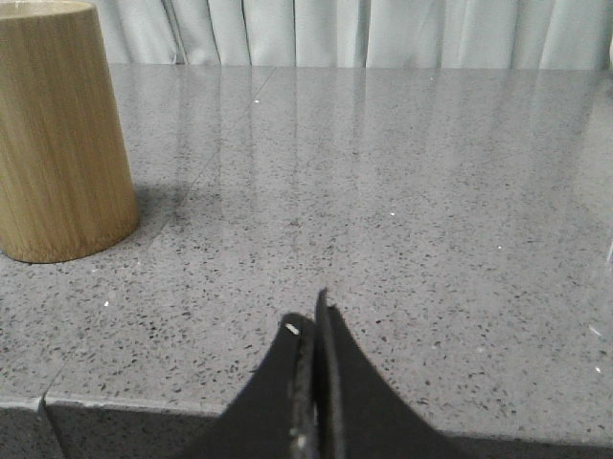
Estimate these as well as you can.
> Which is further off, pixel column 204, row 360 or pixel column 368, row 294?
pixel column 368, row 294
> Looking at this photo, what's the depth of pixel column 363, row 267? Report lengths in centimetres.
26.4 centimeters
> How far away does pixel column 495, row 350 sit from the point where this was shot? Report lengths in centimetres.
20.9 centimeters
